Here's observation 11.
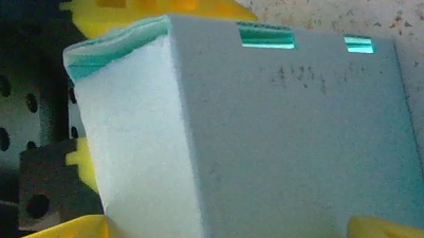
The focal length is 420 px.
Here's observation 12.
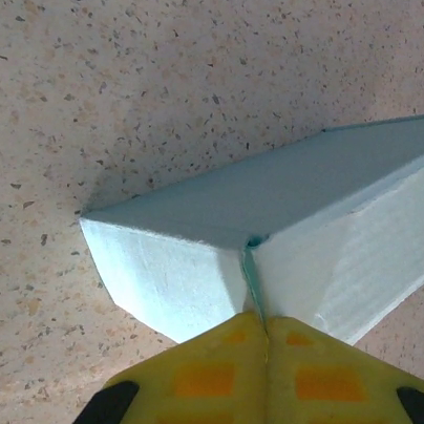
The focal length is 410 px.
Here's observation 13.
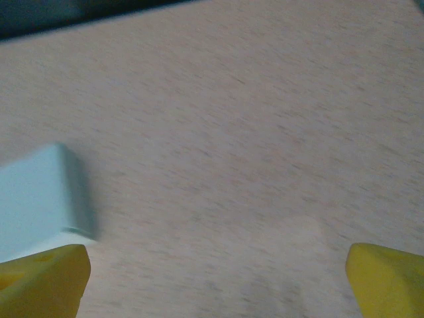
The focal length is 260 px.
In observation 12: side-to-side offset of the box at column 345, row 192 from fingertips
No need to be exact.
2 cm right
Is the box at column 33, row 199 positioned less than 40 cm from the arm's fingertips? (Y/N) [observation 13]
Y
